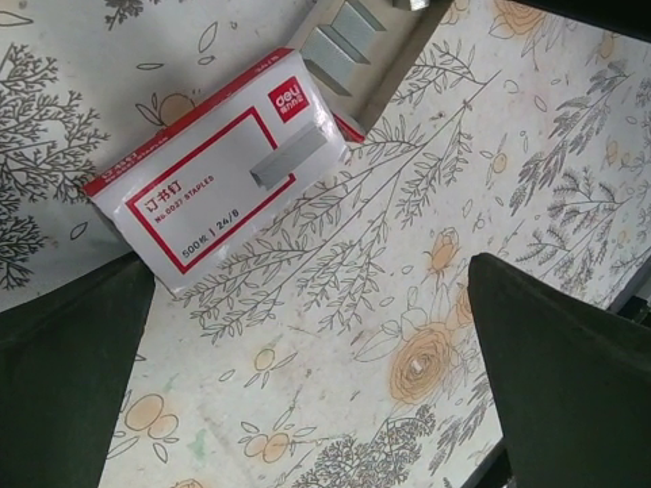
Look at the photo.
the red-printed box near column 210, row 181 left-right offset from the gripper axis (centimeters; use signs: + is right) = -2.6
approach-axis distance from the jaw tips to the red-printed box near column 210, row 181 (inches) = 0.5
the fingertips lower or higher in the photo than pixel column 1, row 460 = higher
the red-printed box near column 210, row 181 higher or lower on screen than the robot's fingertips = higher
